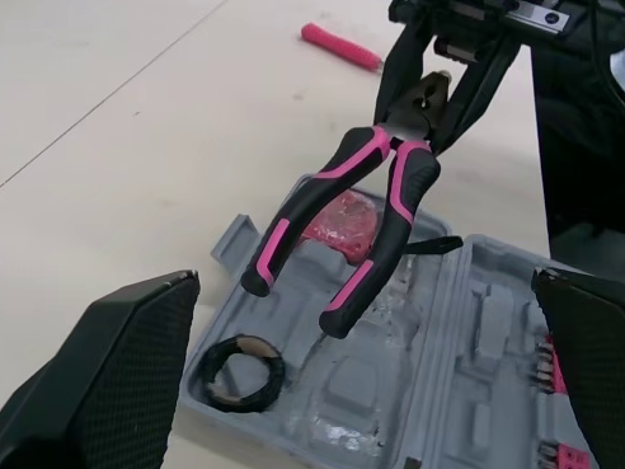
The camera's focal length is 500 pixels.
Jaw opening for the black tape roll? Tell me briefly.
Looks like 4.5 cm.
What's the depth to the black tape roll? Tell me briefly.
Close to 27.5 cm.
